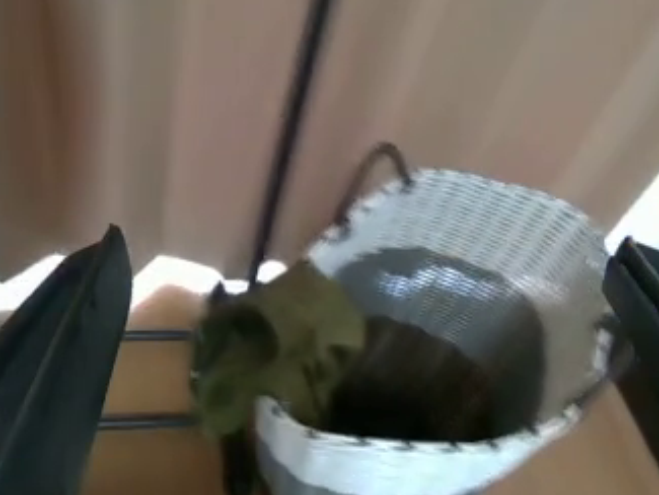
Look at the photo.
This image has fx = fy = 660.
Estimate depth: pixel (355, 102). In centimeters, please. ~96.7 centimeters.
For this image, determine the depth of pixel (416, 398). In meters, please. ~1.104 meters.
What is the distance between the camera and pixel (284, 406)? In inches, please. ~25.5 inches.
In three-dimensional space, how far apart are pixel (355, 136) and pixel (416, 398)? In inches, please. ~17.5 inches.
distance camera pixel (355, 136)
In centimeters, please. ~101.6 centimeters.
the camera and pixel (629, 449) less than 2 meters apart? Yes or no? Yes.
